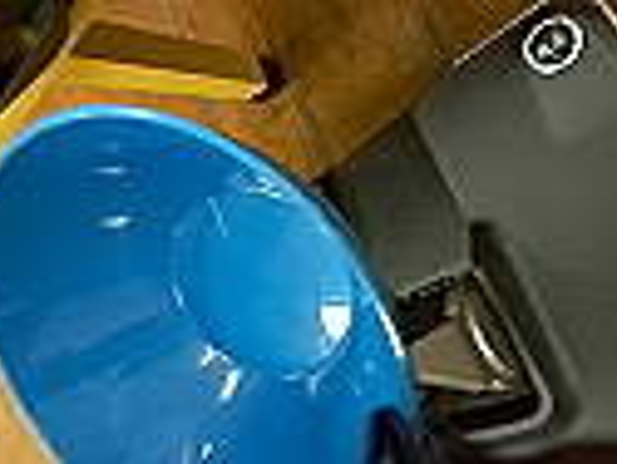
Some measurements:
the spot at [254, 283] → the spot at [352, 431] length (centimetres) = 7.2
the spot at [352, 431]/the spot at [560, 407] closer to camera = spot at [352, 431]
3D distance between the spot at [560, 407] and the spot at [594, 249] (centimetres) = 17.0
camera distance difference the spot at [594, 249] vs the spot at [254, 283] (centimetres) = 24.3
